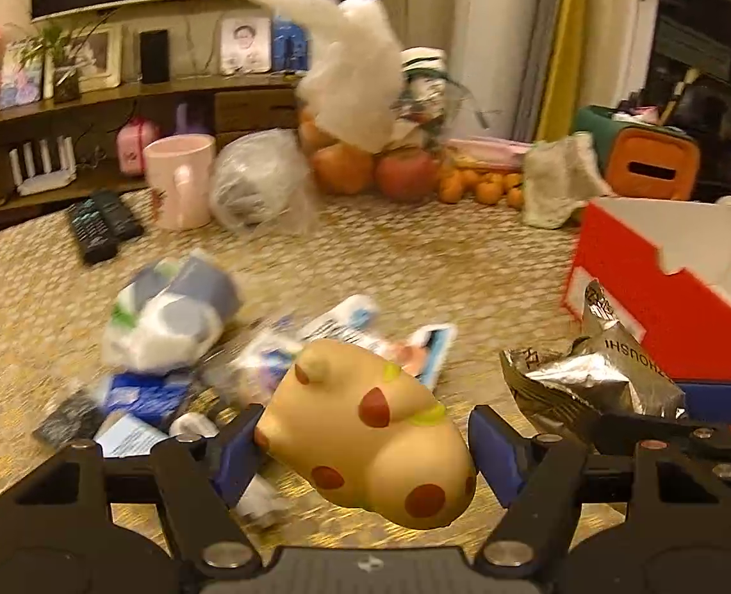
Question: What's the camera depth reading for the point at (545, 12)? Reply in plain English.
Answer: From where the picture was taken, the point at (545, 12) is about 141 cm away.

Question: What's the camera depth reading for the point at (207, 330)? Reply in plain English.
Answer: From where the picture was taken, the point at (207, 330) is about 29 cm away.

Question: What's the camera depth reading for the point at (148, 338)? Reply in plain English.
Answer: From where the picture was taken, the point at (148, 338) is about 28 cm away.

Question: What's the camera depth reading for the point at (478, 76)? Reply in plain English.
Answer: From where the picture was taken, the point at (478, 76) is about 163 cm away.

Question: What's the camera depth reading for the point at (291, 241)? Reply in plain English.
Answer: From where the picture was taken, the point at (291, 241) is about 51 cm away.

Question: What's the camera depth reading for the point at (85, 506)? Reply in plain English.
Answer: From where the picture was taken, the point at (85, 506) is about 7 cm away.

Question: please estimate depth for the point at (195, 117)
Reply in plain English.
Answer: The scene depth at the point at (195, 117) is 154 cm.

